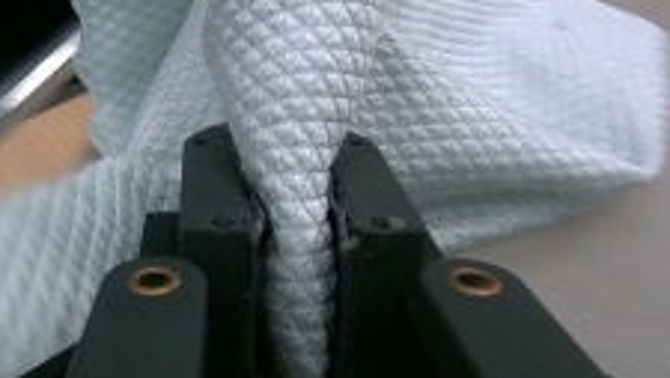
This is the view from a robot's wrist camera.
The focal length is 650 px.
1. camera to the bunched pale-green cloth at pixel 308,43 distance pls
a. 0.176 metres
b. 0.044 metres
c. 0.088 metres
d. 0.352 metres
c
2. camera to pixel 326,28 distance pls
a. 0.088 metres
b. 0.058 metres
a
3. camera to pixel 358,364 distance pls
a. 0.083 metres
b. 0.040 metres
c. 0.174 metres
a
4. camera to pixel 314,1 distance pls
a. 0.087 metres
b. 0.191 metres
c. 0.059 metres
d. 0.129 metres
a
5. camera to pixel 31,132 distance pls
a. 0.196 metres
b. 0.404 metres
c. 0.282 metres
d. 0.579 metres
b
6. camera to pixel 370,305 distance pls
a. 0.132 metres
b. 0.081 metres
b
